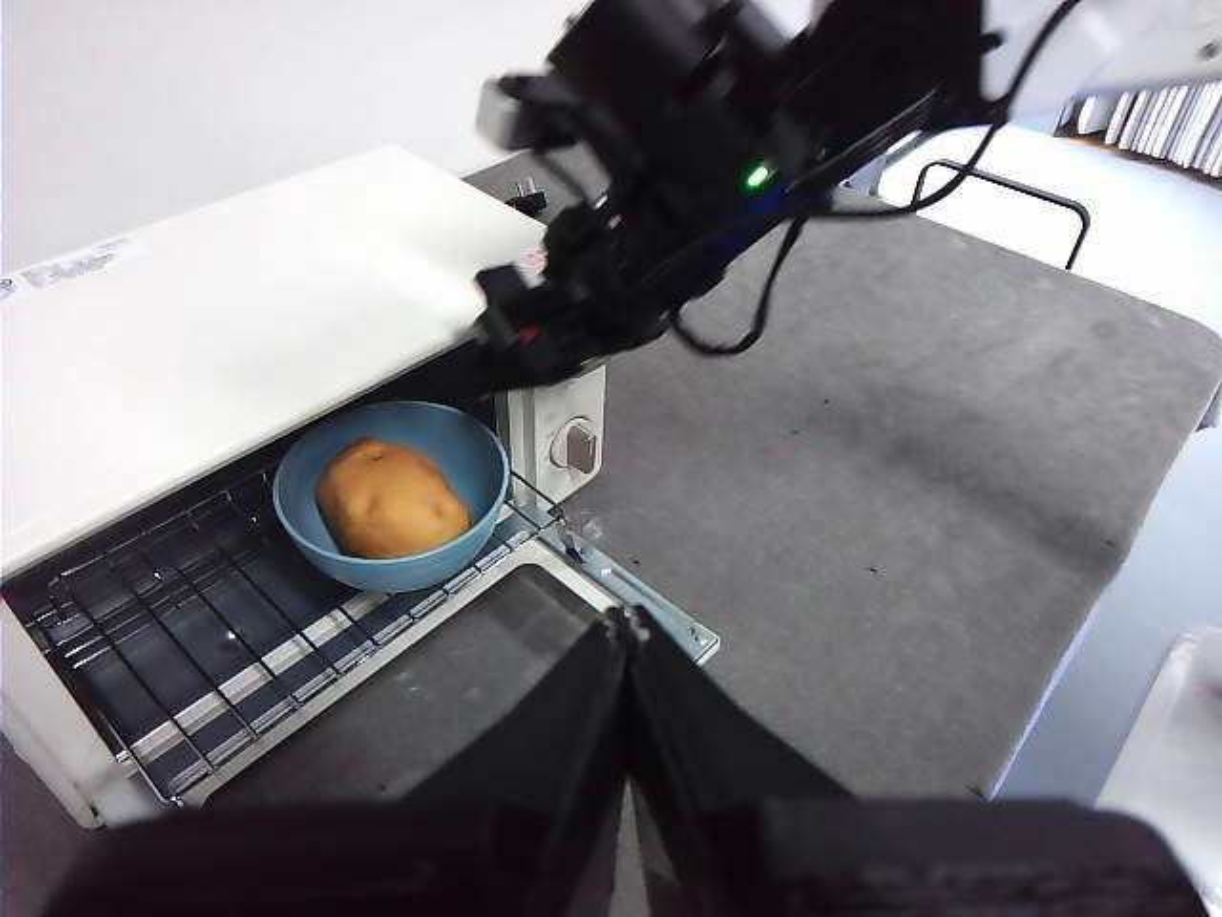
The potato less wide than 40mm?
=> no
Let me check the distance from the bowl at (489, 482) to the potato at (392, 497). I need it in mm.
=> 65mm
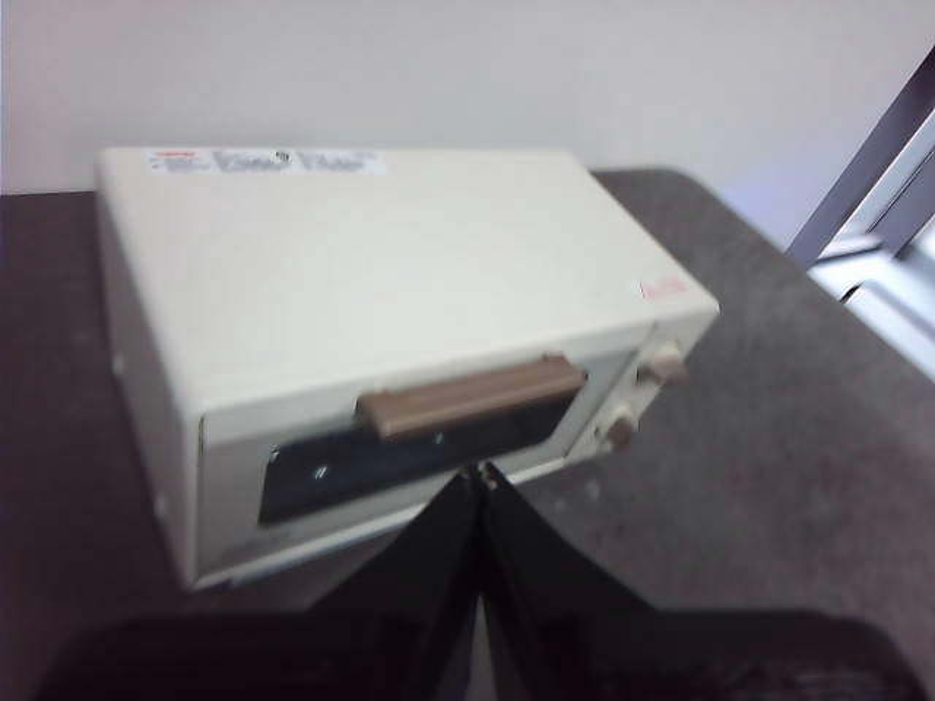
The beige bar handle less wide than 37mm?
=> yes
